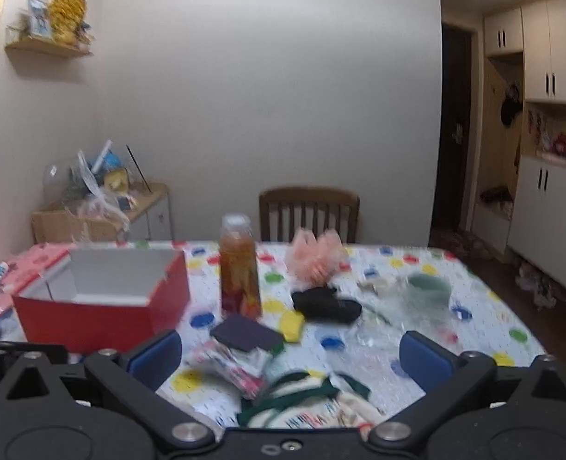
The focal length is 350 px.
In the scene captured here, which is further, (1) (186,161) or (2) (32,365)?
(1) (186,161)

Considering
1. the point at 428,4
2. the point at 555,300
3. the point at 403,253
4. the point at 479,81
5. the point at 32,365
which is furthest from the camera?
the point at 479,81

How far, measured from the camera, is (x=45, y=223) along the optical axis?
3.075 feet

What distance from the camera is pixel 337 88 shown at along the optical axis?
1409 mm

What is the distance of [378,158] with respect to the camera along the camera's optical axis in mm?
1506

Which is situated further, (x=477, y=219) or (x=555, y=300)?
(x=477, y=219)

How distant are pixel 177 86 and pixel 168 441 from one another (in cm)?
156.3

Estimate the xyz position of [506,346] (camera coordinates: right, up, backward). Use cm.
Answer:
(38.7, -19.7, -48.2)

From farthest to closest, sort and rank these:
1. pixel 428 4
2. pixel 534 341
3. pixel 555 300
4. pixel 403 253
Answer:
pixel 555 300 > pixel 428 4 > pixel 403 253 > pixel 534 341

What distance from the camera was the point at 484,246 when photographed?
8.855ft

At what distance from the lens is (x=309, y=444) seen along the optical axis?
5.6 cm

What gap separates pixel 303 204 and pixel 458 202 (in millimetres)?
2278

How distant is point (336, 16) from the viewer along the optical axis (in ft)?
4.284

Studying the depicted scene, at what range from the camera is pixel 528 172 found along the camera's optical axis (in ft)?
7.031

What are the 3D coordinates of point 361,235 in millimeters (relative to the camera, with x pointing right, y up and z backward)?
(373, -25, -1619)

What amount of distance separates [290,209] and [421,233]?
66.2 centimetres

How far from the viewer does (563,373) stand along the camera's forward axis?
68 mm

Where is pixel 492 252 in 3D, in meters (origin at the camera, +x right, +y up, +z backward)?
(1.849, -0.172, -2.650)

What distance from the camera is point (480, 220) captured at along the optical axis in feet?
9.435

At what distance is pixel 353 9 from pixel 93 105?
124.2cm

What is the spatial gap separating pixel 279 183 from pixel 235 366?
3.945ft

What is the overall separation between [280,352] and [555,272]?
232.4 centimetres
